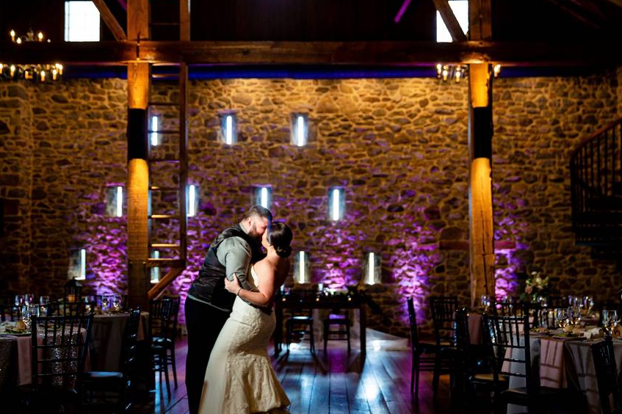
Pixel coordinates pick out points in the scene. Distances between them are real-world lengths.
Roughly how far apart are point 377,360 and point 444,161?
470cm

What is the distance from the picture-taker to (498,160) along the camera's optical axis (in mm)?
13217

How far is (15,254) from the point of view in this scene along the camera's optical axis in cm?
1280

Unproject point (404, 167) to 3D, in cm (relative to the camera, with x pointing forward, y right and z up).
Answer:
(1322, 171, 72)

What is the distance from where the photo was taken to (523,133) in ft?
43.5

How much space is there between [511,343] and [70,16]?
11.2 meters

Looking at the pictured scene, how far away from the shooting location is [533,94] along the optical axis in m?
13.3

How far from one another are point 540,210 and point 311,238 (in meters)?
4.21

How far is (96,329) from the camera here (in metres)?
6.54

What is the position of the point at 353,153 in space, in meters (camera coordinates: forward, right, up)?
(13.26, 0.78, 0.99)

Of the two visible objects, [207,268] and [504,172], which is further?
[504,172]

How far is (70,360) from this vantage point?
4576 millimetres

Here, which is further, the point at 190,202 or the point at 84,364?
the point at 190,202

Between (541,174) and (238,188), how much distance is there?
18.2 ft

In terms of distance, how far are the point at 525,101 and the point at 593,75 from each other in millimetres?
1343

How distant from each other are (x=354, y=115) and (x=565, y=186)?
405cm

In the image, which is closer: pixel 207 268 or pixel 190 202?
pixel 207 268

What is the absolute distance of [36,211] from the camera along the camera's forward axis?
13189 mm

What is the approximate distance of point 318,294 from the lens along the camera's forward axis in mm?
10923

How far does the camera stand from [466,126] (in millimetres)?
13273

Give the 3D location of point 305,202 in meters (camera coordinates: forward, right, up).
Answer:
(13.22, -0.11, 0.09)
